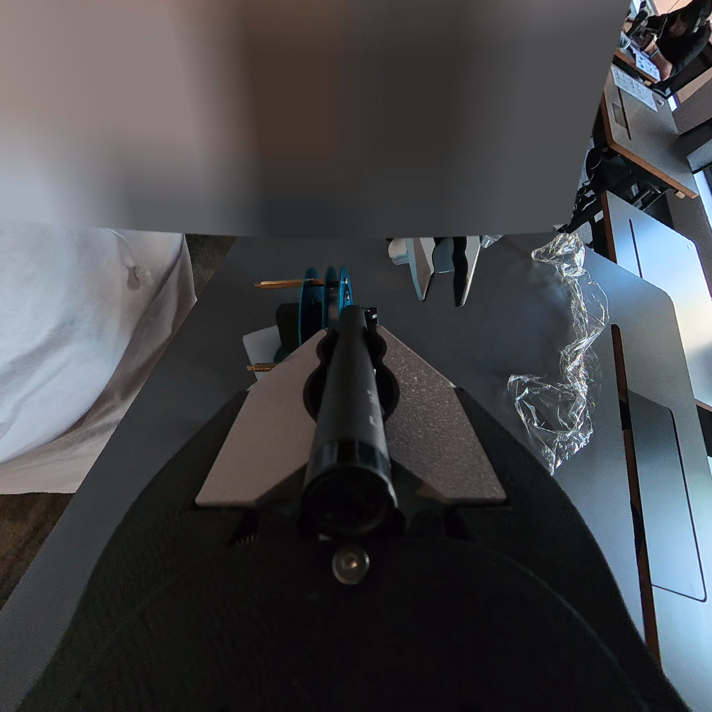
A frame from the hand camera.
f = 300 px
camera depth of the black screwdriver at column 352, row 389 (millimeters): 75
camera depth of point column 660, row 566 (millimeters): 369
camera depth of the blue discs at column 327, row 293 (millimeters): 225
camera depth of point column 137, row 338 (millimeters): 282
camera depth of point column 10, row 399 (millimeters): 197
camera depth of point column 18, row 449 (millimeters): 227
